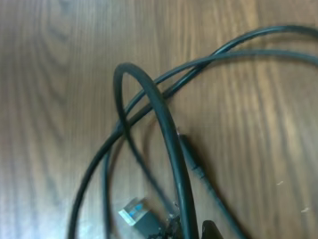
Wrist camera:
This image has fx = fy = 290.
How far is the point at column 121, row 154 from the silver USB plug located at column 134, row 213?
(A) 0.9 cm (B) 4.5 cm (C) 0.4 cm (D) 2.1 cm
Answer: B
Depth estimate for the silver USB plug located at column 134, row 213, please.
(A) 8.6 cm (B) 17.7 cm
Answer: B
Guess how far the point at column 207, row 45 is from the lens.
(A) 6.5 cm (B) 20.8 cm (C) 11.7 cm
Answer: B
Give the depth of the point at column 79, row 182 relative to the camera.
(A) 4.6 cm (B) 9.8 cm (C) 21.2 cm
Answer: C
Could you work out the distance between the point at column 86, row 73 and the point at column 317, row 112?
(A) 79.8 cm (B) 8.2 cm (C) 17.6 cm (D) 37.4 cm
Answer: C
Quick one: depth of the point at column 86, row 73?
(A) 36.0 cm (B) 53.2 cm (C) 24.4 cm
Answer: C
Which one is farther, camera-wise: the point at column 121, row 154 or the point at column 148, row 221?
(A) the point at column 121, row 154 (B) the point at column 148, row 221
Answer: A
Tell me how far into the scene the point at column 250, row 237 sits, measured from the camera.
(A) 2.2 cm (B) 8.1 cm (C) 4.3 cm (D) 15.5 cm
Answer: D
